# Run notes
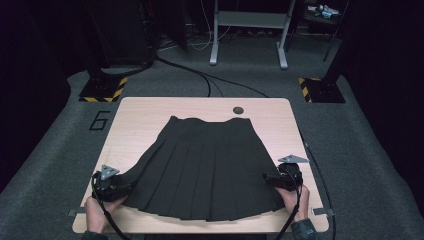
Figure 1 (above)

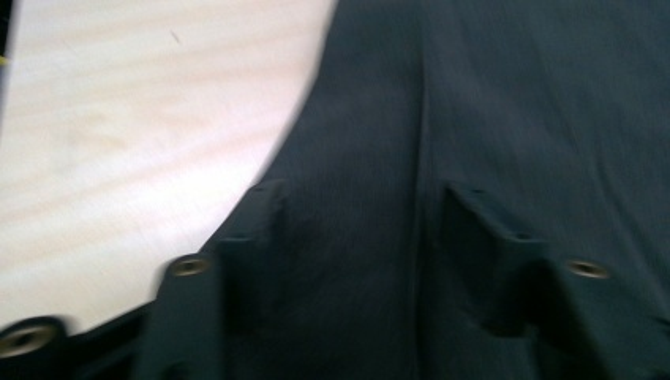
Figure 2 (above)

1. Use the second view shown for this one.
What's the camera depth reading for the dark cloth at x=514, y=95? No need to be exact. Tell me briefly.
7 inches from the camera.
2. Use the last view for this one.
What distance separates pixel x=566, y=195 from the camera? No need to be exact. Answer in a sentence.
The camera is 6 inches from pixel x=566, y=195.
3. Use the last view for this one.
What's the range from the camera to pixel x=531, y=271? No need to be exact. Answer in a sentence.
It's roughly 3 inches from the lens.
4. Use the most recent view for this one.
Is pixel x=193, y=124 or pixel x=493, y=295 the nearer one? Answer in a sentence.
Pixel x=493, y=295 is closer to the camera.
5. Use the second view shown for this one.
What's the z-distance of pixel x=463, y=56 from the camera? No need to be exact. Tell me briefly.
Looks like 8 inches.
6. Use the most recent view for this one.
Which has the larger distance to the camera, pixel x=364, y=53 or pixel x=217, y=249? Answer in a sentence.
It's pixel x=364, y=53.
